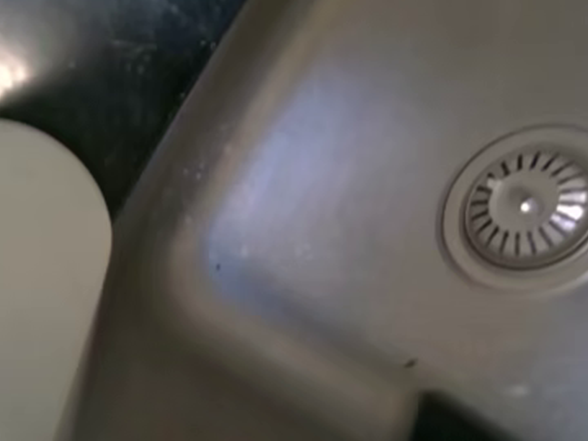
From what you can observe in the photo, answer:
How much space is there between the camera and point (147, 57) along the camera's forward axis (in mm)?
128

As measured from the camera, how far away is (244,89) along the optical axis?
0.14m

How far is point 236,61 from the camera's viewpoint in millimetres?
132

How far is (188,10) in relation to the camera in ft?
0.41

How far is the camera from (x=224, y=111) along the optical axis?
0.14 metres

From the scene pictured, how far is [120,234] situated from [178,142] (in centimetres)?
3.0

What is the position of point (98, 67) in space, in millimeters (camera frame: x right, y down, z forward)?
(-49, -38, 128)

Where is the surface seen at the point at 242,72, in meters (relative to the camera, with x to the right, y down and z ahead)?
(-0.013, -0.037, 0.134)

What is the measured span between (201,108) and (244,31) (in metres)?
0.02

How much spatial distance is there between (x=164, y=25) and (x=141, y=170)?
3.7 cm

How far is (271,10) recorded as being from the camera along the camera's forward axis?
128mm

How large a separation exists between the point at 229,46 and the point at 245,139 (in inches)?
0.96

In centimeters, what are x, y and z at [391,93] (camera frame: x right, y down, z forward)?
(2.4, -3.2, 13.9)

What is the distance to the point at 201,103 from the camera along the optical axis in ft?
0.44

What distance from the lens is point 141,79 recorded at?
0.13 meters

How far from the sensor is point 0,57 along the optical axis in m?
0.12
